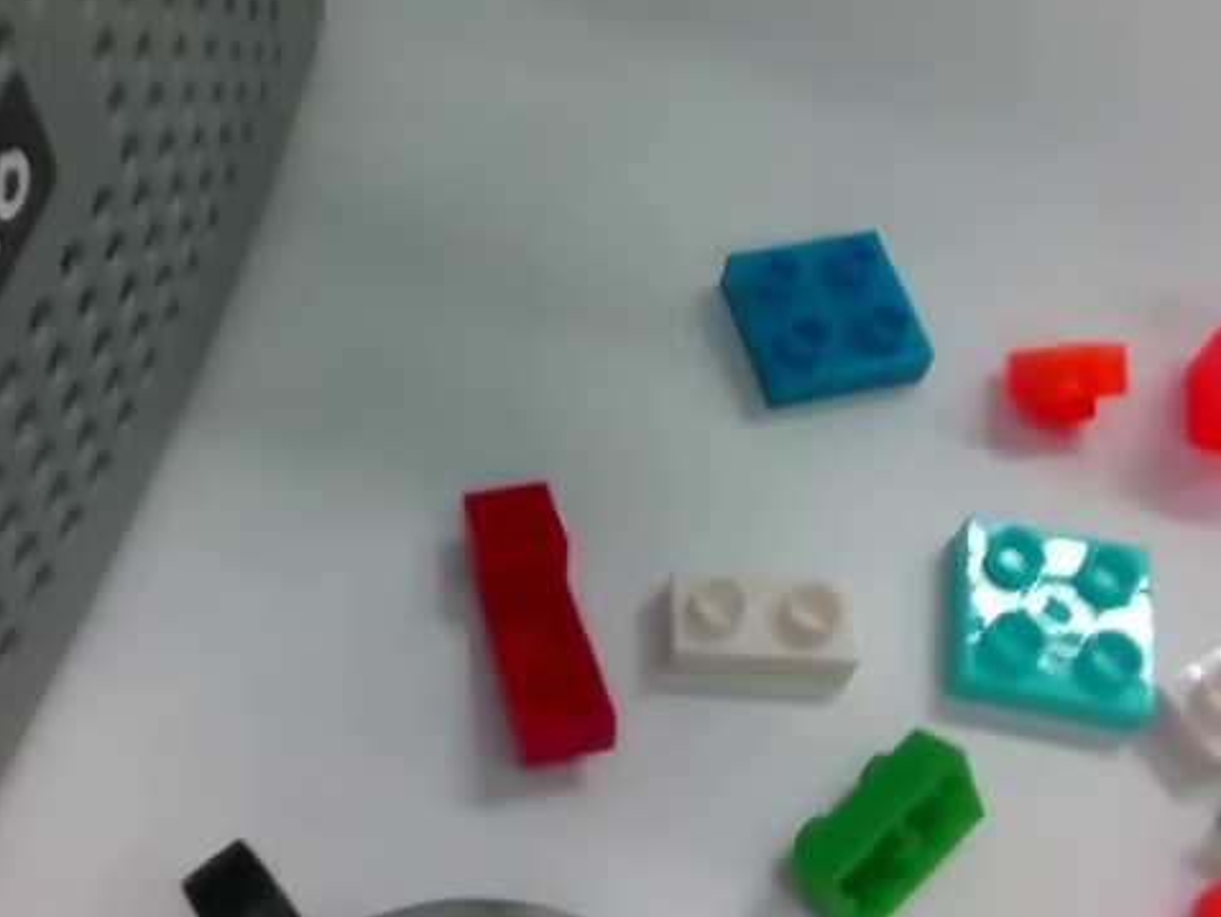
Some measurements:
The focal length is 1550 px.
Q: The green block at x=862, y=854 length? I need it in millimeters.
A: 34
